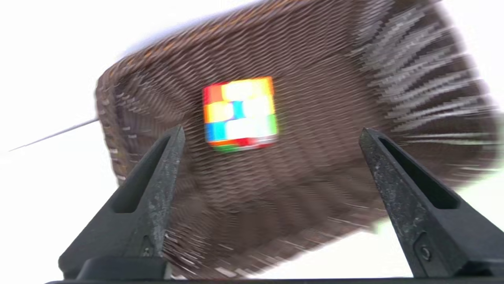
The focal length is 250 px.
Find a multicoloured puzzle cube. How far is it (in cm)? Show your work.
Pixel: (238, 105)
Endpoints: (204, 119), (275, 111)
Apparent span = √((275 − 204)² + (119 − 111)²) = 71 px
Real span ≈ 6.8 cm
Depth = focal length × real span / apparent span = 250 × 6.8 / 71 = 23.9 cm
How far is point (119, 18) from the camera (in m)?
0.356
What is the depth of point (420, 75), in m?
0.234
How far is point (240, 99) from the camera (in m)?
0.241
